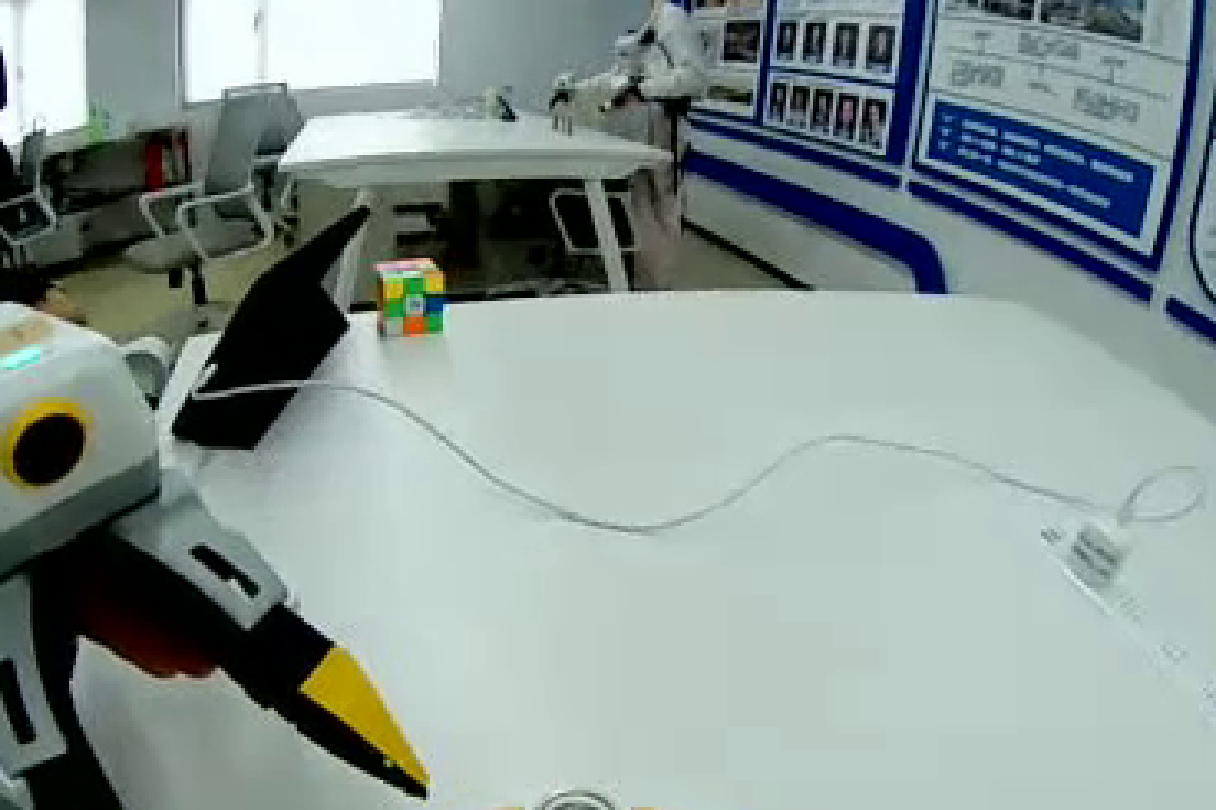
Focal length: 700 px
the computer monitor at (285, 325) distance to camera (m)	0.523
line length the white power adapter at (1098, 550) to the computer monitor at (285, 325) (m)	0.618
